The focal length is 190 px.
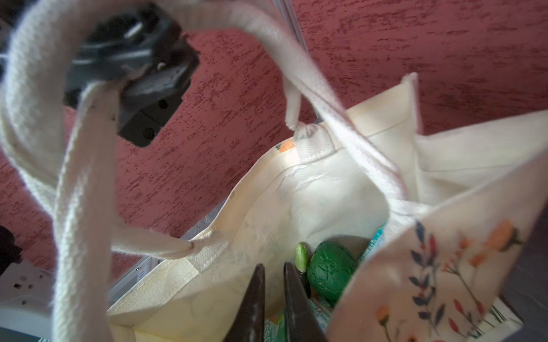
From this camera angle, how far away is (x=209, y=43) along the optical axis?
52.1cm

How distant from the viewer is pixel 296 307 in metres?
0.068

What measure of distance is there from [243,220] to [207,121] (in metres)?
0.449

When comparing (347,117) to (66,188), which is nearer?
(66,188)

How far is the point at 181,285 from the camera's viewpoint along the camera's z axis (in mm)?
200

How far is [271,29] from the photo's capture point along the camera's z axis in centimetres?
9.0

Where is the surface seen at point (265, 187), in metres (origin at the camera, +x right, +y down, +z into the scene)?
(-0.007, 0.025, 0.234)

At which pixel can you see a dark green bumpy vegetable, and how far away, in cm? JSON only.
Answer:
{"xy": [330, 269], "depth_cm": 24.3}

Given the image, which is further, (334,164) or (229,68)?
(229,68)

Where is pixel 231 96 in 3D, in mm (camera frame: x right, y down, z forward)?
(-123, -205, 604)

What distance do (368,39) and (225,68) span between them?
37.5 centimetres

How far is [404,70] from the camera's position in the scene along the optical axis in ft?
1.294

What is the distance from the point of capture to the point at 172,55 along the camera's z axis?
67 millimetres

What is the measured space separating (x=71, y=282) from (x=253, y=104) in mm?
625

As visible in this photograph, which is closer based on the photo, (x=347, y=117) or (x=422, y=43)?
(x=347, y=117)

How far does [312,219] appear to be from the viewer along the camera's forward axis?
0.275m

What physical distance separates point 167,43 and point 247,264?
23.2 cm

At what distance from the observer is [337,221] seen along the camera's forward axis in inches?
10.89
